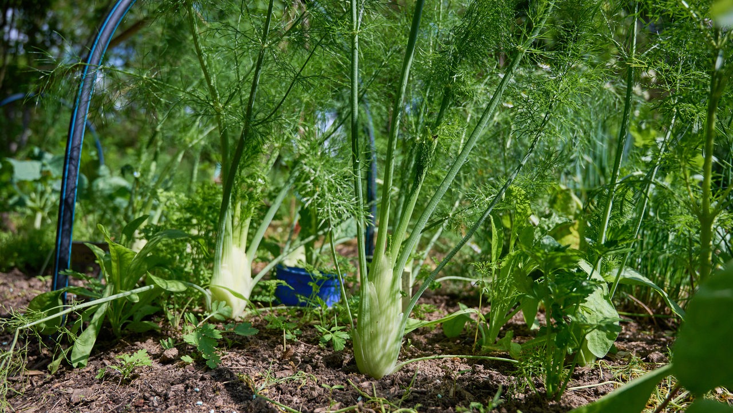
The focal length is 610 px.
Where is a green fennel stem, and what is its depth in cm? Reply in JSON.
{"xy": [621, 140], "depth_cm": 68.7}
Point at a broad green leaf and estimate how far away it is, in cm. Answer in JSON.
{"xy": [646, 282], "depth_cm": 73.8}
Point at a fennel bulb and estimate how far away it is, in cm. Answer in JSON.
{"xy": [378, 322], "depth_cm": 70.5}
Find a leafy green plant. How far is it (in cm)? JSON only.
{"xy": [113, 290], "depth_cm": 80.7}
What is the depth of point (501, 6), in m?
0.73
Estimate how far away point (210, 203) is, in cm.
95.1
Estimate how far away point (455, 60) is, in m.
0.79
